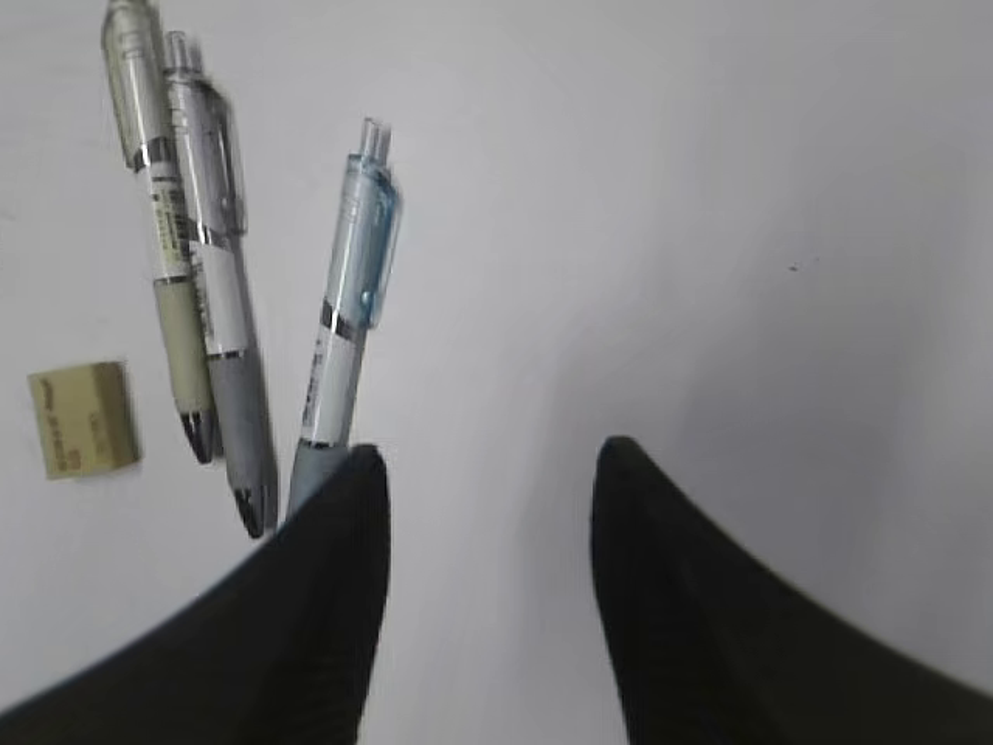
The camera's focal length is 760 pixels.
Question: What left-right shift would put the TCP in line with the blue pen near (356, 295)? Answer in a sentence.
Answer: For the fingers to line up with the blue pen near (356, 295), the hand should shift 3.6cm to the left.

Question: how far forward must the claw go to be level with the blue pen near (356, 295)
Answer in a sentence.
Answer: Along the tool axis, the blue pen near (356, 295) sits beyond the tool tip by 10.1cm.

